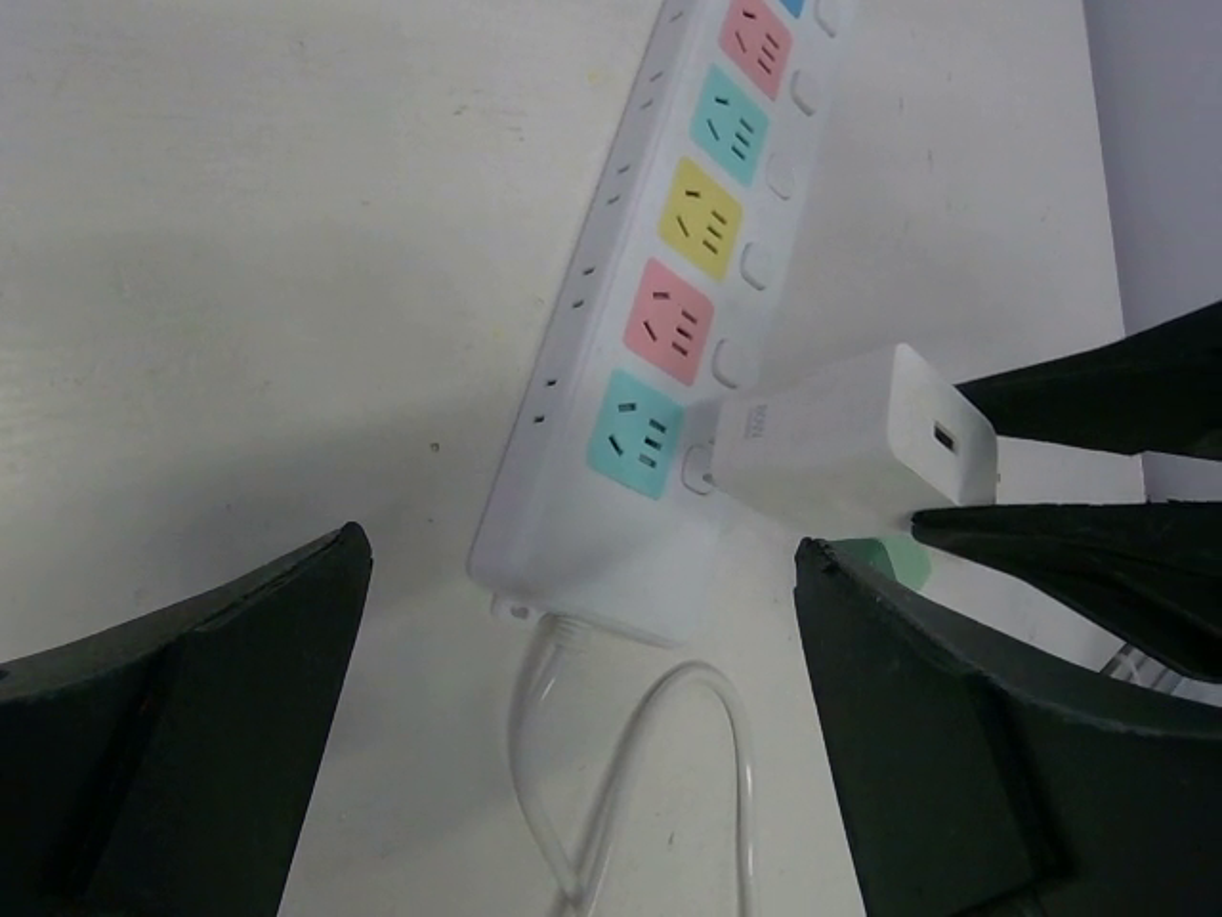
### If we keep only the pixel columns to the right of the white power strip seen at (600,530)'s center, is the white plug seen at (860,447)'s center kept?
yes

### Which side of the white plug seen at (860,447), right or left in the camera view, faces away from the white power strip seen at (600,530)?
right

